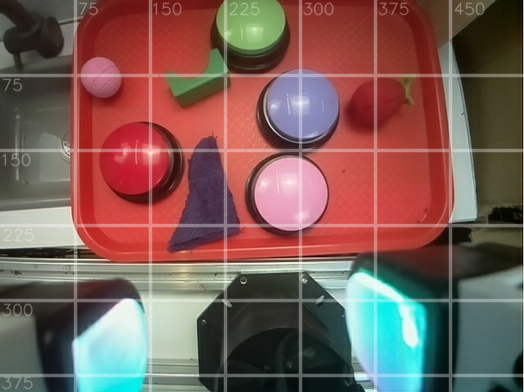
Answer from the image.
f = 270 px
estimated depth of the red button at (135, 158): 26.4 cm
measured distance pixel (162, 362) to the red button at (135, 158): 23.3 cm
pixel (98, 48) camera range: 30.9 cm
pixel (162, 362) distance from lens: 30.2 cm
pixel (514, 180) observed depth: 27.1 cm
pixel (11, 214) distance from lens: 30.9 cm
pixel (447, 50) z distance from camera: 32.0 cm
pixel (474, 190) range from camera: 31.5 cm
